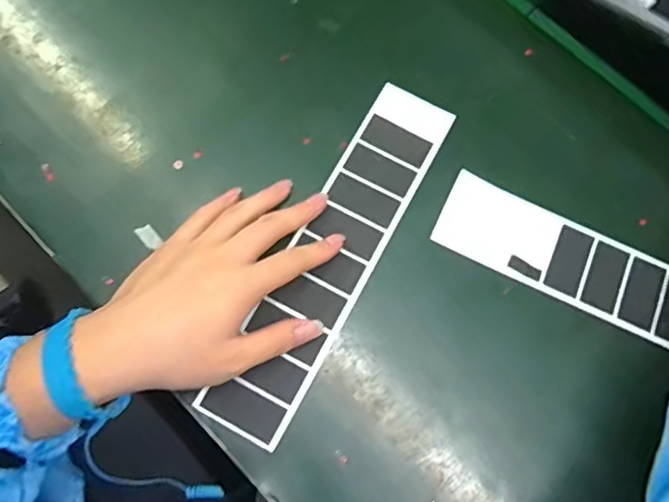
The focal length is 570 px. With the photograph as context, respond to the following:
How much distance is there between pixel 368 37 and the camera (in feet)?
1.469

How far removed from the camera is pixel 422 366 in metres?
0.372

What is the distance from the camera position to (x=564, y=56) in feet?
1.481

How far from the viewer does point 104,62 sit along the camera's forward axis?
427mm

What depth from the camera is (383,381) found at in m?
0.367

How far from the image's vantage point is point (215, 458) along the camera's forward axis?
0.498m

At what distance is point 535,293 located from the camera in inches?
15.43

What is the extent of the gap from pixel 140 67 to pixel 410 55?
0.678 feet

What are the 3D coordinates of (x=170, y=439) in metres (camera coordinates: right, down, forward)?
(-0.140, 0.161, 0.487)

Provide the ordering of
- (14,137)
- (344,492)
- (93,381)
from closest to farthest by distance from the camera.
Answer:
1. (93,381)
2. (344,492)
3. (14,137)

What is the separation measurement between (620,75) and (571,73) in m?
0.039

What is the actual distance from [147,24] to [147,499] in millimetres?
377

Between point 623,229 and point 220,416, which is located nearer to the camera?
point 220,416

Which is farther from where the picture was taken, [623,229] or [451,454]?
[623,229]

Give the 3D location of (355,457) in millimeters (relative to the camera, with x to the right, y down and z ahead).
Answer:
(13, 127, 351)

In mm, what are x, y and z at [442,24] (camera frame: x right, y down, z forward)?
(87, -183, 461)

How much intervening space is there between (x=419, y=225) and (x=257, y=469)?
192mm

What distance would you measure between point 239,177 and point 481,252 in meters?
0.176

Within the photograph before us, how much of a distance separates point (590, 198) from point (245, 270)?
25.9cm

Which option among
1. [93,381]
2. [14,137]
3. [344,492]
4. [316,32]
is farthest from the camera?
[316,32]

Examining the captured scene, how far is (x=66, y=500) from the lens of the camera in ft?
1.445

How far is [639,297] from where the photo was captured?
396 mm

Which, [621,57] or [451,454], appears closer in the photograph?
[451,454]
